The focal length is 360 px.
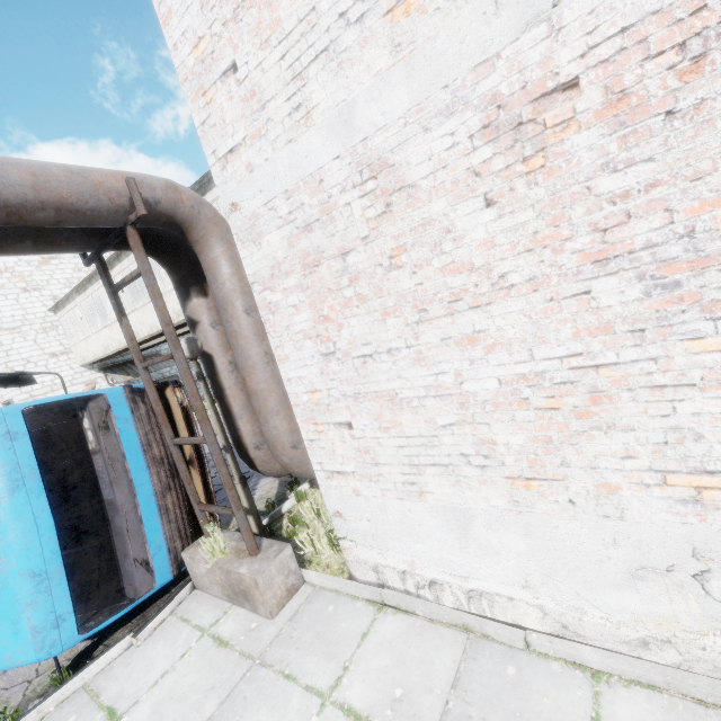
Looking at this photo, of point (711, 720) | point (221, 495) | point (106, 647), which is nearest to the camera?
point (711, 720)

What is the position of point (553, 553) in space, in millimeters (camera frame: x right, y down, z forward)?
(1563, 1563, 2916)

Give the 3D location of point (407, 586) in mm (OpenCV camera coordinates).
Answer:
(514, 2485, 3967)

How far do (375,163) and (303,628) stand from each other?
471 centimetres

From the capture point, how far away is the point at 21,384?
15.3ft

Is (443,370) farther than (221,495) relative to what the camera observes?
No

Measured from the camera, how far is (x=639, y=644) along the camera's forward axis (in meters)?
2.75

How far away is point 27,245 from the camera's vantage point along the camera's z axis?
3.87m

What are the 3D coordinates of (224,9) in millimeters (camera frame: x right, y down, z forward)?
(-1177, -3042, 3125)

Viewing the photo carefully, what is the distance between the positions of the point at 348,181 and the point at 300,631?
4.59 m

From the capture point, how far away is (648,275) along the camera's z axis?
2.10m

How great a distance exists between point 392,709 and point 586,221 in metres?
3.93

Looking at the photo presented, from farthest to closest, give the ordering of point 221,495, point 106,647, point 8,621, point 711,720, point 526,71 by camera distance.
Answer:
point 221,495 > point 106,647 > point 8,621 > point 711,720 > point 526,71

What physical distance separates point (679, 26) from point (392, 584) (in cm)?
492

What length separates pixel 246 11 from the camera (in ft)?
9.90

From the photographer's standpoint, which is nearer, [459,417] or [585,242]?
[585,242]

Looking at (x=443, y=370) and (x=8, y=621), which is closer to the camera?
(x=443, y=370)

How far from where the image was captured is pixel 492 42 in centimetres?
218

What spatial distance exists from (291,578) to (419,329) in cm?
361

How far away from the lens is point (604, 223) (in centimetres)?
214

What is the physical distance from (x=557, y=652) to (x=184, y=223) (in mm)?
5728

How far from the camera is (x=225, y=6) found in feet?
10.2

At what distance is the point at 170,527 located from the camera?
530cm
